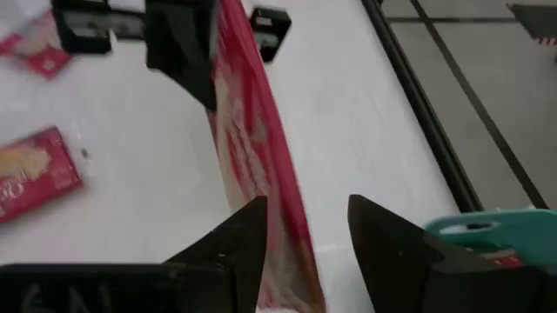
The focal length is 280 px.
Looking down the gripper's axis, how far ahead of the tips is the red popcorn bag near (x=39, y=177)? The forward distance from the fingertips along the approach axis to the red popcorn bag near (x=39, y=177) is 198 millimeters.
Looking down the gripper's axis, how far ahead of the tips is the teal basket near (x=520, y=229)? The forward distance from the fingertips along the approach axis to the teal basket near (x=520, y=229) is 129 millimeters.
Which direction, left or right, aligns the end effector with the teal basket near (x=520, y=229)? To line up with the teal basket near (x=520, y=229), the gripper must shift right.
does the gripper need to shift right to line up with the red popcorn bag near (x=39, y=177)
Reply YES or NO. NO
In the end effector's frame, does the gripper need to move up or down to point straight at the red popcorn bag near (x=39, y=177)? In the gripper's frame, pointing straight at the red popcorn bag near (x=39, y=177) requires the gripper to move down.
